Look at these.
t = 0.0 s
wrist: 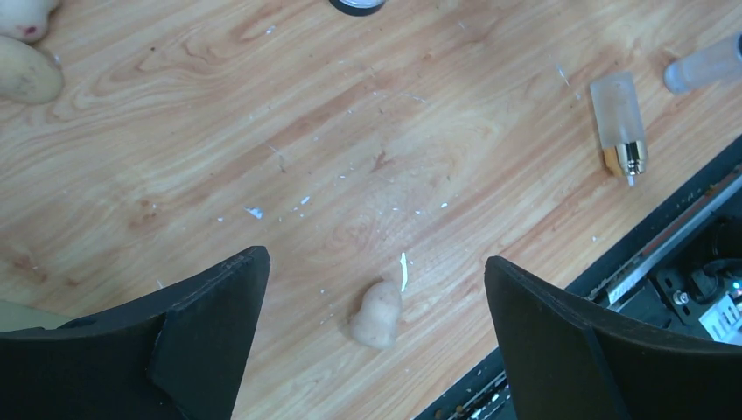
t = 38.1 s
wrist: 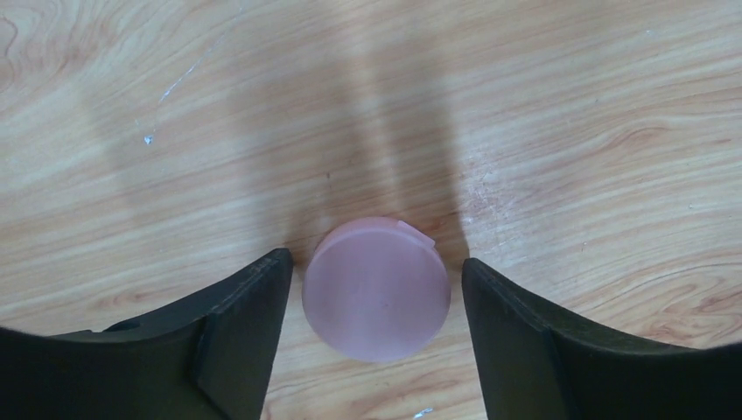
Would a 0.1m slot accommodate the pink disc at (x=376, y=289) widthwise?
yes
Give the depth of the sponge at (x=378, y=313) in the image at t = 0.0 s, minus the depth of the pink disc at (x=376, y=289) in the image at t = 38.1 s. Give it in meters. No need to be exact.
0.16m
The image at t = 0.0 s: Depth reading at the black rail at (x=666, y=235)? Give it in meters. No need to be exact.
0.40m
